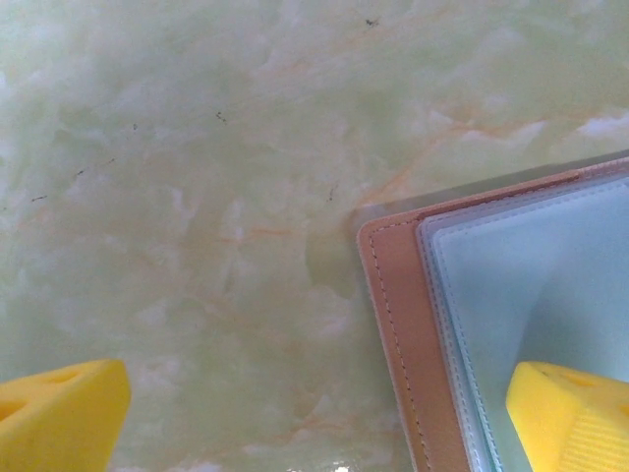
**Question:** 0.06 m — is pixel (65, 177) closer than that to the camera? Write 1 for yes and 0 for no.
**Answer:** 0

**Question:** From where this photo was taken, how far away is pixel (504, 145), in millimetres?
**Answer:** 106 mm.

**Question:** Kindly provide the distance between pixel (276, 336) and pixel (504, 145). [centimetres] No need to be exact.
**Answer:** 8 cm.

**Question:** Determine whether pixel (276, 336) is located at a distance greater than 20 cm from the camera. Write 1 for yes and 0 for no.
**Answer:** 0

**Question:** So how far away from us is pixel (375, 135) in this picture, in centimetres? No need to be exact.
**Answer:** 11 cm.

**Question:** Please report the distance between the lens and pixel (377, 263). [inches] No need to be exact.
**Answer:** 4 in.

